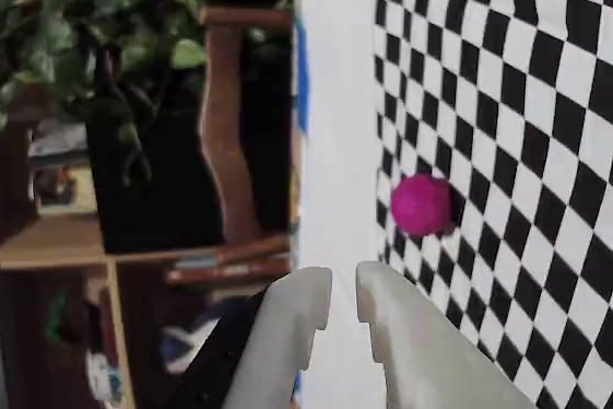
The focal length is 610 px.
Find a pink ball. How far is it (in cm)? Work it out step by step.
Location: (422, 195)
Edges: (419, 174), (422, 235)
Apparent size = √((422 - 419)² + (235 - 174)²) = 61 px
Physical size ≈ 3.2 cm
Depth = focal length × physical size / apparent size = 610 × 3.2 / 61 = 32.0 cm
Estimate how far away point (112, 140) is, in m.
1.053
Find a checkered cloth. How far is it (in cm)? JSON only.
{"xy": [495, 23], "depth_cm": 25.1}
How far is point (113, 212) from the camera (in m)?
1.156
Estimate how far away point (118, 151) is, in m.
1.068
